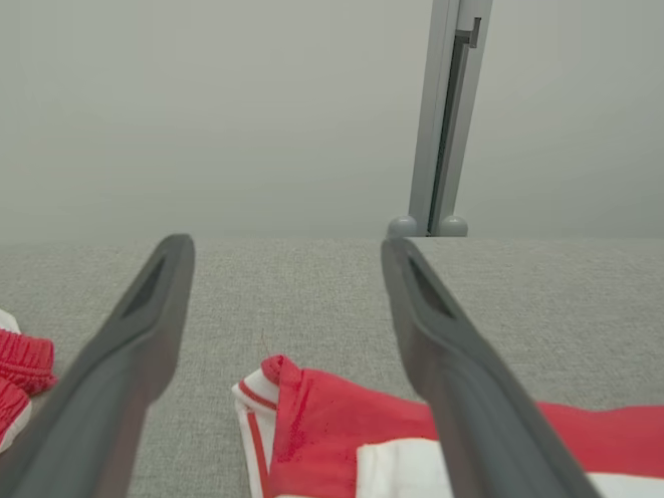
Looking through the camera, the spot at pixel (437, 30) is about 566 mm away.
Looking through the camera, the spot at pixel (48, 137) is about 610 mm away.
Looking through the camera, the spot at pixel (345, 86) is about 592 mm away.
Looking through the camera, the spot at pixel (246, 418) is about 230 mm away.
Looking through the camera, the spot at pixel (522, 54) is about 583 mm away.
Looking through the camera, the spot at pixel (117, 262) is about 365 mm away.
